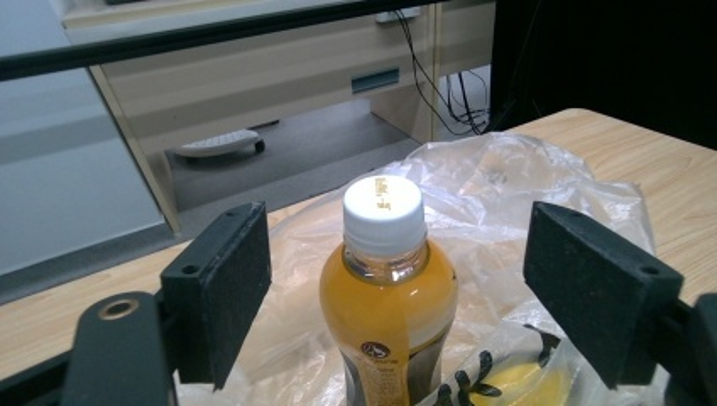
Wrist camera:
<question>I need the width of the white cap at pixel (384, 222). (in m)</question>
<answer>About 0.028 metres.</answer>
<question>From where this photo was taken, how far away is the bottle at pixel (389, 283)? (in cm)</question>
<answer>That's 13.8 centimetres.</answer>
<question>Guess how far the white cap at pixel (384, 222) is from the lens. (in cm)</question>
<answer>Around 12.5 centimetres.</answer>
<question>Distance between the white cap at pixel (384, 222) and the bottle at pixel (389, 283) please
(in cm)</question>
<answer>approx 2.7 centimetres</answer>
